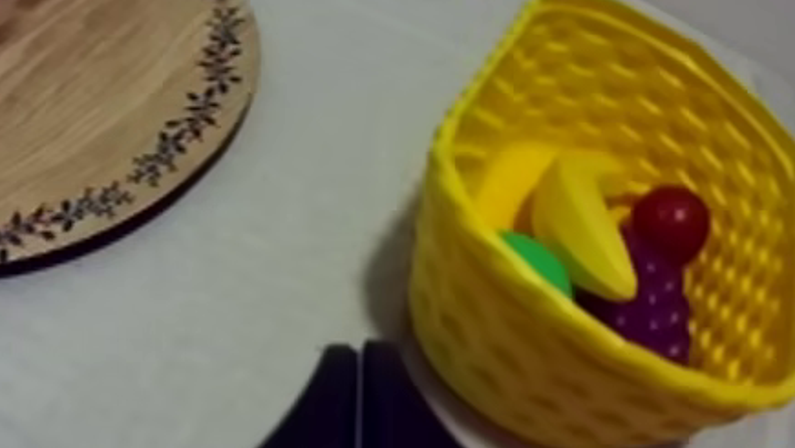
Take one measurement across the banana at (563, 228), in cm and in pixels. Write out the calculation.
Physical span ≈ 3.9 cm
Opposite edges: (534, 233), (617, 220)
Span in the image = √((617 − 534)² + (233 − 220)²) = 84 px
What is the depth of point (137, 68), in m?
0.358
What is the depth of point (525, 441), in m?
0.292
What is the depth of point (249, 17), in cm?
39.5
